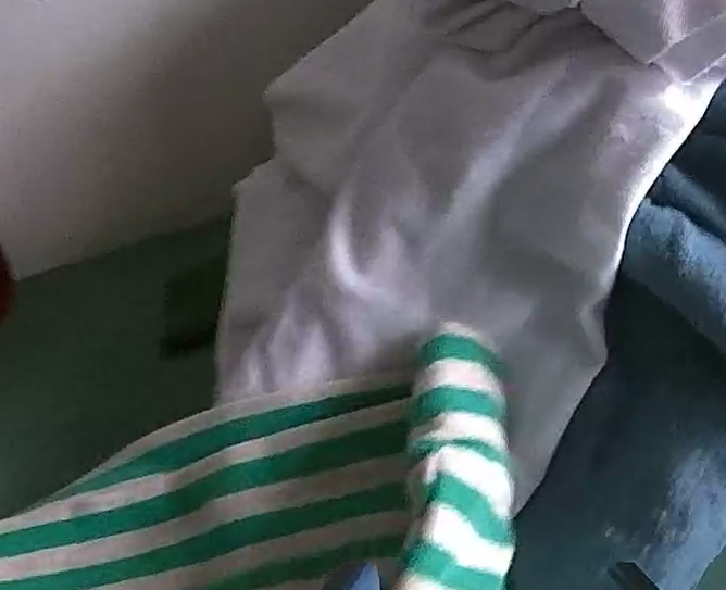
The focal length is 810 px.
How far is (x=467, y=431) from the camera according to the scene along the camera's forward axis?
0.22m

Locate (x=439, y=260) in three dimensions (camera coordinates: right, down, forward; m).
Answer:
(0.024, -0.011, 0.251)

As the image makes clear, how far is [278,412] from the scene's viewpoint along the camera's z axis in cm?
25.6

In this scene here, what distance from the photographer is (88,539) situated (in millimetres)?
268

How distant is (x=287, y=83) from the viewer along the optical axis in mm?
369

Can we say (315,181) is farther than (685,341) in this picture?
Yes

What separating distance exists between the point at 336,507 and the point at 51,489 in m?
0.16

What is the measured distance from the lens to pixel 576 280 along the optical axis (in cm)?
22.9

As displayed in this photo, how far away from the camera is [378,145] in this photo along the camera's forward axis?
273mm

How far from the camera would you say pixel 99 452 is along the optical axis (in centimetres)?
33.8

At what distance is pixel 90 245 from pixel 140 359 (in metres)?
0.15

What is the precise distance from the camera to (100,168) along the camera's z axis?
1.594 feet

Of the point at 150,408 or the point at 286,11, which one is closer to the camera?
the point at 150,408

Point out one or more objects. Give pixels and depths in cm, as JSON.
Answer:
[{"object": "shirt", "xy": [452, 543], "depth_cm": 19.2}]

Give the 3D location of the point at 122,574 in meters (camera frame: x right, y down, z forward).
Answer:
(-0.084, 0.091, 0.255)

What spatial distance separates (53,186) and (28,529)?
0.27 m

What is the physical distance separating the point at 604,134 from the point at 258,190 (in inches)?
8.12
